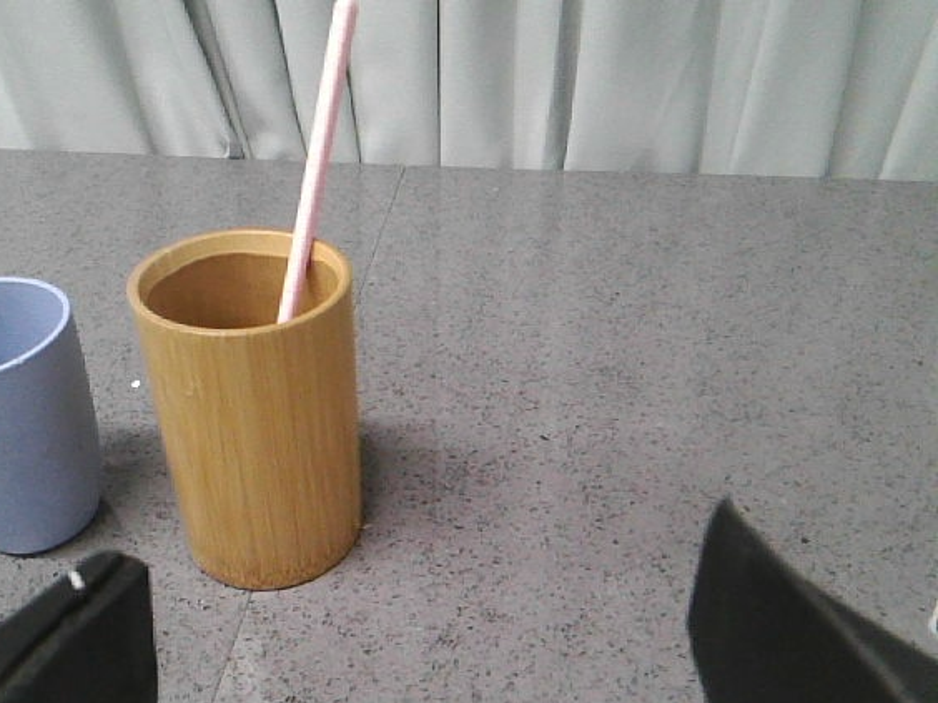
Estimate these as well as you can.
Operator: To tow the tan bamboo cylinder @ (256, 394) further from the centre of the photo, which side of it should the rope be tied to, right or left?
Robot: left
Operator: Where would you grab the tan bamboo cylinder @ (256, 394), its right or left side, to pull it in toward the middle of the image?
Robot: right
